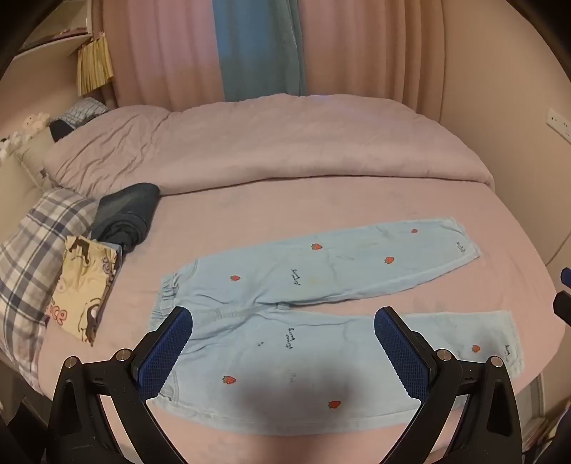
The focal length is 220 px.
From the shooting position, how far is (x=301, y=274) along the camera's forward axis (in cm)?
36.7

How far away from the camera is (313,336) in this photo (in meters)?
0.301

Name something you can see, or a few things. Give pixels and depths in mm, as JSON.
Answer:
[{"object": "pants", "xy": [324, 280], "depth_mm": 353}, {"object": "folded quilt", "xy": [271, 143], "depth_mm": 597}, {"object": "pink-sheeted bed", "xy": [214, 228], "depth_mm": 483}]

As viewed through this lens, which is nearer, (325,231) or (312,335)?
(312,335)

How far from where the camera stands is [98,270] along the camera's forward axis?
0.361 m

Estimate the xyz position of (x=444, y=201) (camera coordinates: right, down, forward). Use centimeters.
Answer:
(44.7, -12.3, 49.0)

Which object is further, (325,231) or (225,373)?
(325,231)

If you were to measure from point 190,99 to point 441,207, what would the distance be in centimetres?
137.4

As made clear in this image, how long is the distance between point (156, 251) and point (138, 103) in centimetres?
124.9

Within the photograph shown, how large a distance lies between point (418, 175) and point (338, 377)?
0.602m

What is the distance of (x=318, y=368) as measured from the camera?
0.876ft

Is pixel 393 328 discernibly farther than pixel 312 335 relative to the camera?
No

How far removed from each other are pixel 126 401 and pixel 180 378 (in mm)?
284

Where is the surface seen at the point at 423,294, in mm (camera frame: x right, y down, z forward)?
(244, 86, 326)

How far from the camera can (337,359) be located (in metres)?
0.273

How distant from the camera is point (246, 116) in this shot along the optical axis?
2.764ft

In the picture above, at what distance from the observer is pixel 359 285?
33.9 centimetres

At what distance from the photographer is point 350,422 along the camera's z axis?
0.209m
